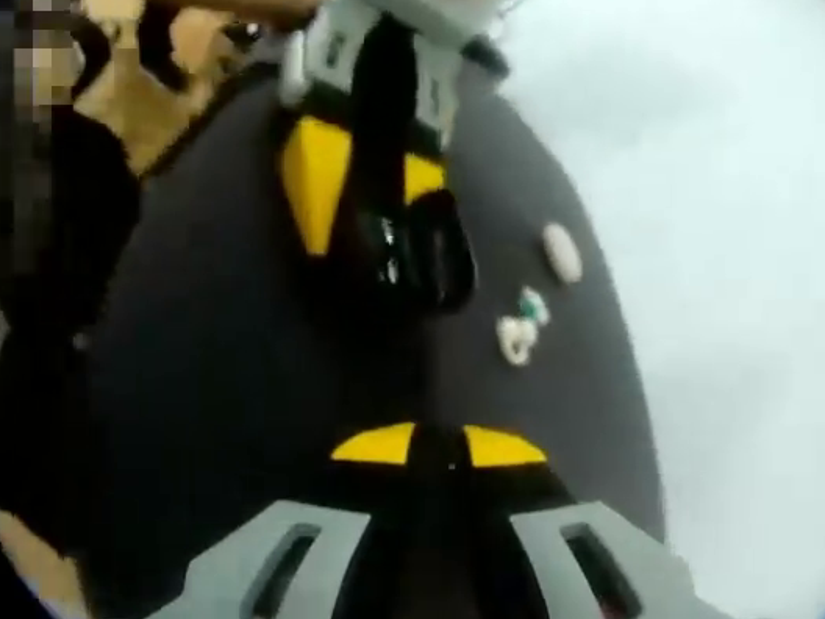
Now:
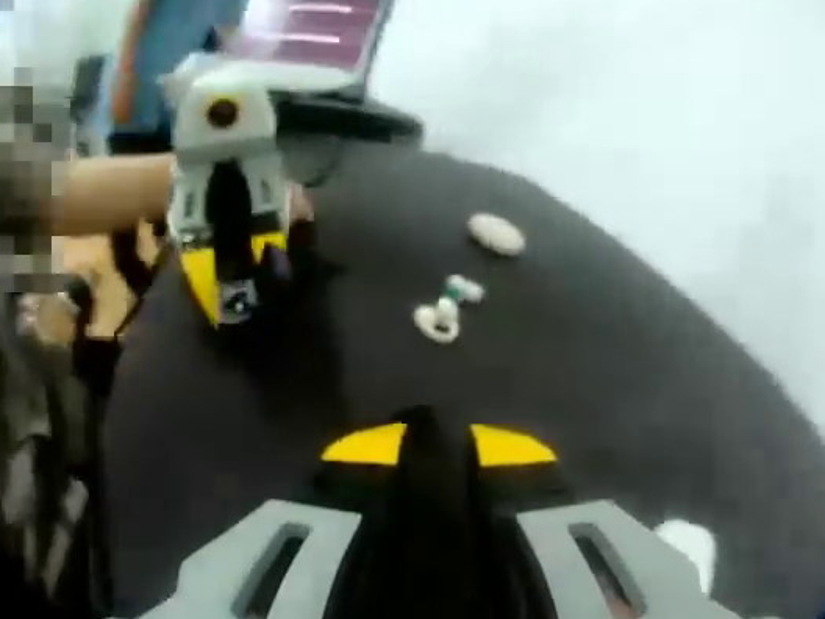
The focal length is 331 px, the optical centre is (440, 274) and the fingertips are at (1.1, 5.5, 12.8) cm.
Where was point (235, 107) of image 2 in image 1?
out of view
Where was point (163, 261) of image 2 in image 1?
[234, 86]
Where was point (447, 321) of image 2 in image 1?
[523, 343]
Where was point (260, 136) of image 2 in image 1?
[465, 28]
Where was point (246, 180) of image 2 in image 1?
[415, 65]
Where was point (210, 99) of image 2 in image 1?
out of view
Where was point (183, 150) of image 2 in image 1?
out of view
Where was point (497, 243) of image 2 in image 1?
[565, 268]
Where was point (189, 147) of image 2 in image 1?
out of view
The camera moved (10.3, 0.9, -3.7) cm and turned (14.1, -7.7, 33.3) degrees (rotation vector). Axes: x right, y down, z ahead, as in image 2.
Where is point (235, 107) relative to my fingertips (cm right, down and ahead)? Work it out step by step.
Match in image 1: out of view, so can't triangulate
Depth ≈ 16.6 cm
Right of the camera ≈ -13.4 cm
Down from the camera ≈ -11.0 cm
From the fingertips = (right, down, depth) − fingertips = (-13.4, -11.0, 16.6) − (1.1, 5.5, 12.8) = (-14.5, -16.5, 3.8) cm
Between the fingers? no
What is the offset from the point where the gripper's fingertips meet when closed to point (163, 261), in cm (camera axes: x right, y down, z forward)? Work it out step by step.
Match in image 1: (234, 86)
Lens distortion: too large to triangulate
Depth ≈ 17.7 cm
Right of the camera ≈ -20.0 cm
Down from the camera ≈ -0.9 cm
From the fingertips = (right, down, depth) − fingertips = (-20.0, -0.9, 17.7) − (1.1, 5.5, 12.8) = (-21.1, -6.4, 4.9) cm
Between the fingers? no
